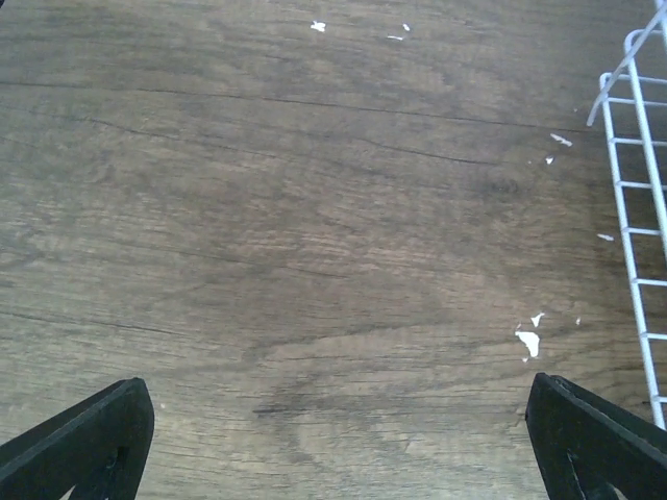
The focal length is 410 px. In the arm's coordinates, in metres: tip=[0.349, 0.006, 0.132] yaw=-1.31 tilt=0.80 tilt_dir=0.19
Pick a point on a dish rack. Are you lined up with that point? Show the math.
Dish rack: pixel (636, 208)
Where the gripper would land if lowered vertically: (322, 404)
Error right in the picture ≈ 0.198 m
Error up in the picture ≈ 0.115 m
Picture right, in the arm's axes = (cos(yaw), sin(yaw)) = (cos(-1.31), sin(-1.31)) = (0.258, -0.966)
Picture up, in the arm's axes = (-sin(yaw), cos(yaw)) = (0.966, 0.258)
Move = error right × picture right + error up × picture up = 0.198 × (0.258, -0.966) + 0.115 × (0.966, 0.258) = (0.162, -0.162) m
Goal = tip + move = (0.349, 0.006) + (0.162, -0.162) = (0.511, -0.156) m
Length of the move = √(0.162² + (-0.162)²) = 0.229 m
Lined up (within 0.02 m)? 0.229 ≥ 0.02, so no
